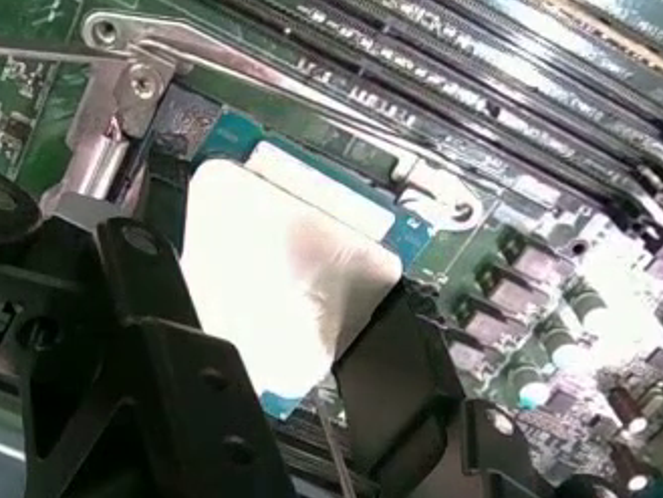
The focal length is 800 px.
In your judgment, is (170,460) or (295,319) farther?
(295,319)

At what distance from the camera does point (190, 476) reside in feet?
0.228

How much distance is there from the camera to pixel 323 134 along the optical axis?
0.189m

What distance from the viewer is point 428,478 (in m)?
0.117

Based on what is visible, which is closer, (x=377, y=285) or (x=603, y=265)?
(x=377, y=285)

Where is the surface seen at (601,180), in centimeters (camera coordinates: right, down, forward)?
(6.2, -1.6, 19.9)

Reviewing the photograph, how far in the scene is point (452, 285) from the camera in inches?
8.36

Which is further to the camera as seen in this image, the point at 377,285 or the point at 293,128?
the point at 293,128

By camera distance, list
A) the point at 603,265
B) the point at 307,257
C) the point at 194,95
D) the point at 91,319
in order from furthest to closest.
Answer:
the point at 603,265
the point at 194,95
the point at 307,257
the point at 91,319

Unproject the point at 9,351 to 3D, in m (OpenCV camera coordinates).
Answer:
(-0.042, 0.013, 0.099)

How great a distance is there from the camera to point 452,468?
4.41 inches

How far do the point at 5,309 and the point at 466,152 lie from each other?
12.4 centimetres

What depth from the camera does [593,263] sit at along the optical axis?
0.699 feet

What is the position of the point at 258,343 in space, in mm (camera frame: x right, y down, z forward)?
(-14, 18, 153)

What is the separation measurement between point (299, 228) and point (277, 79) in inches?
2.07

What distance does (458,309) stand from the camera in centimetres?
21.6

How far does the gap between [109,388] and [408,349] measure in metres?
0.066

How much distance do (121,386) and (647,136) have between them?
0.489 ft

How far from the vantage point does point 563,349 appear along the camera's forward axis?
0.214 m

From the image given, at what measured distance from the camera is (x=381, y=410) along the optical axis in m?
0.139

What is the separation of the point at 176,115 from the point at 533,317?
0.107 metres

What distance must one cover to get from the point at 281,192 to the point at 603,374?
0.131 m

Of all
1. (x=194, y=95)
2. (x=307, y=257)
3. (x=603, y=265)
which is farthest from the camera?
(x=603, y=265)
